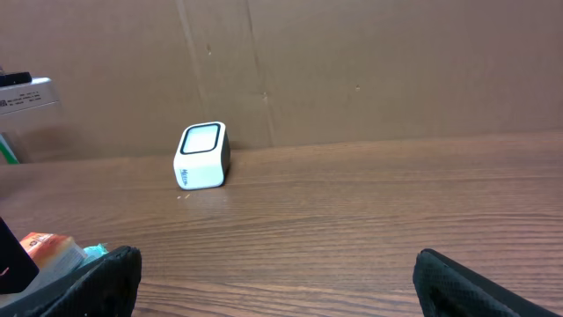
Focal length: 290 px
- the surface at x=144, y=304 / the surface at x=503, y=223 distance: 16.9 inches
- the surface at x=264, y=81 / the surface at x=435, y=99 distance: 13.3 inches
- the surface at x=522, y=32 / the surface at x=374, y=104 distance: 10.1 inches
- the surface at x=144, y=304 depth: 12.4 inches
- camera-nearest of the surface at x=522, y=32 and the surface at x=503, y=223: The surface at x=503, y=223
